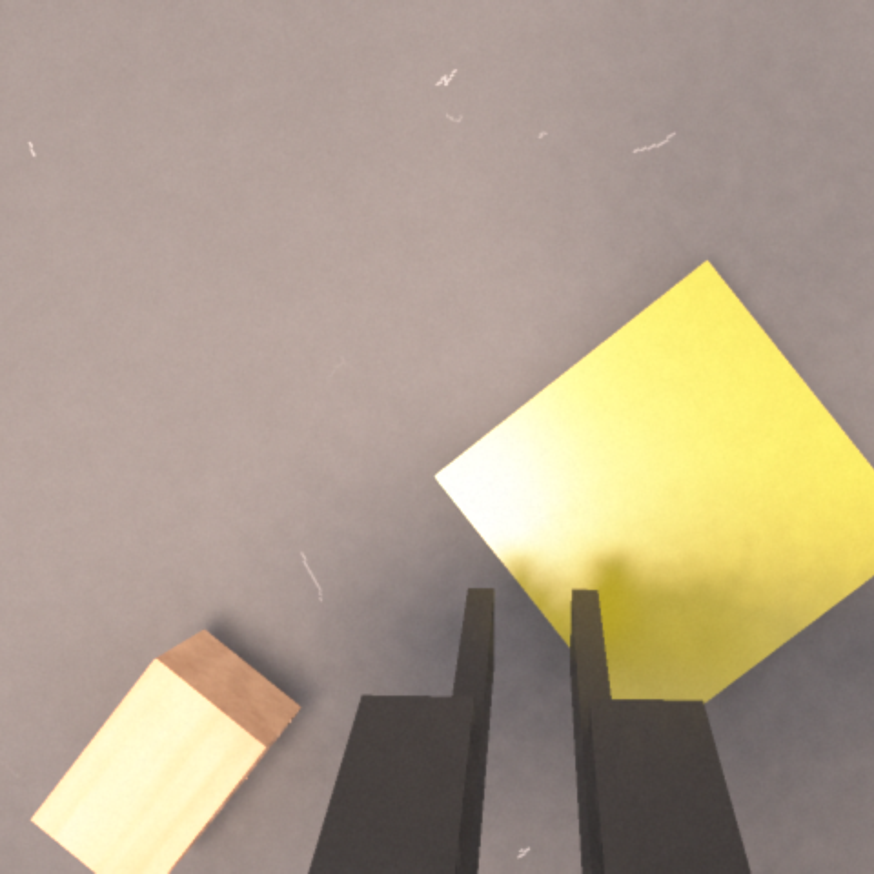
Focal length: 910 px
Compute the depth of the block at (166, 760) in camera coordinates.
163 millimetres
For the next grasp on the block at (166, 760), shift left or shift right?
Left
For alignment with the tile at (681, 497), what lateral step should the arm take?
Right by 28 millimetres
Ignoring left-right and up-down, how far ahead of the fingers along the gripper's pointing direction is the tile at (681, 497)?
27 millimetres
